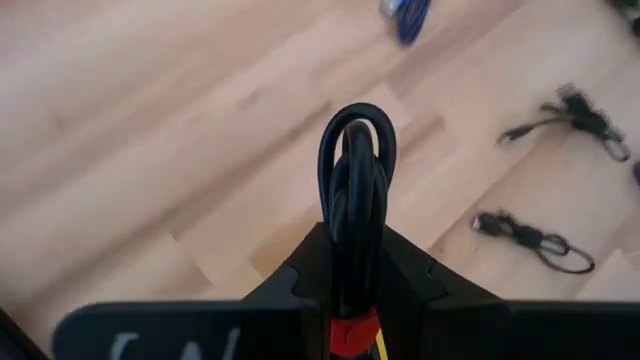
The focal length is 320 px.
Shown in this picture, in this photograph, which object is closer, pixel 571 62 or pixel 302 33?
pixel 302 33

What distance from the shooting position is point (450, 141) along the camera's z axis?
28.5 cm

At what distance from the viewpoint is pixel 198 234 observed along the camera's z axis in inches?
9.05

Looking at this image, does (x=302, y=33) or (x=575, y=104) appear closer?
(x=302, y=33)

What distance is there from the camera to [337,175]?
95mm

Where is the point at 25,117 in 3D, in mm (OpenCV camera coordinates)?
(-194, -43, 209)

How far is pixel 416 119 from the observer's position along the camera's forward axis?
0.278 meters

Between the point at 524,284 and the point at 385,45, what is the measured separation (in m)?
0.249

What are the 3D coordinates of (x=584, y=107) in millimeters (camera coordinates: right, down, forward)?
(240, -69, 293)

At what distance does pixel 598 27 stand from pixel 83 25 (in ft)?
1.554

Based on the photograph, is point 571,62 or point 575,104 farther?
point 571,62

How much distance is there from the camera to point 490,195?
0.292m

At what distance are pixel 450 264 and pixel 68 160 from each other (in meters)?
0.299

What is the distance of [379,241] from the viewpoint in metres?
0.089

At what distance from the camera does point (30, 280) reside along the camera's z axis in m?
0.204

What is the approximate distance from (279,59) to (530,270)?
0.955ft

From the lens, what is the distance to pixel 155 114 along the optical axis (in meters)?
0.228
